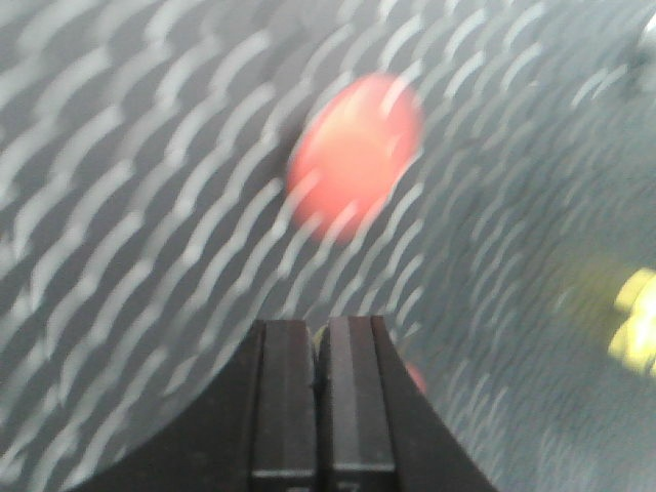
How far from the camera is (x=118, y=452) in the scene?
0.176 m

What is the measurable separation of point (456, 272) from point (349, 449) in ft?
0.596

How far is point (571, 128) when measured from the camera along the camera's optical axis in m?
0.252

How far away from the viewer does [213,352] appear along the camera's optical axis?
18.5 centimetres

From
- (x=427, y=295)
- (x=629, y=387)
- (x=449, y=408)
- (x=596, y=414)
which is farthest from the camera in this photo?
(x=629, y=387)

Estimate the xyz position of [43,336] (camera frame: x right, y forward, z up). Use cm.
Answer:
(-8.3, 15.5, -3.4)

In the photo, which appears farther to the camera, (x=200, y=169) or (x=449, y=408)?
(x=449, y=408)

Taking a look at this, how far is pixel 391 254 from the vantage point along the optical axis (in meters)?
0.222

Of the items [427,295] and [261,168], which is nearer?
[261,168]

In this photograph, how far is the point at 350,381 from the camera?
8.8 cm

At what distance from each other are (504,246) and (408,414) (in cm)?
19.9

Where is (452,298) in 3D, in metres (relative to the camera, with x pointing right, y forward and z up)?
(0.066, 0.246, -0.036)

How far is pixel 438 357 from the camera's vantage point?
0.815 feet

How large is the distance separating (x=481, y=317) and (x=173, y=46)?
0.195m

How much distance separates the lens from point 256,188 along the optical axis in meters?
0.182

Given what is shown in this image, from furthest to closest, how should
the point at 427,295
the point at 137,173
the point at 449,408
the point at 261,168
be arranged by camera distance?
1. the point at 449,408
2. the point at 427,295
3. the point at 261,168
4. the point at 137,173

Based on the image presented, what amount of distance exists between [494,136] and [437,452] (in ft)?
0.592

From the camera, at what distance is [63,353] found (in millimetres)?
159

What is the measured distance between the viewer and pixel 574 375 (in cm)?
32.6

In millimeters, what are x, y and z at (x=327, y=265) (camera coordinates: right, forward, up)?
(4, 206, -17)

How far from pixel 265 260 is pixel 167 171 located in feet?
0.166

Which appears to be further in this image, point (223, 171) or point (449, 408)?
point (449, 408)

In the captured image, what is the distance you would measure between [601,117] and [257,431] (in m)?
0.255
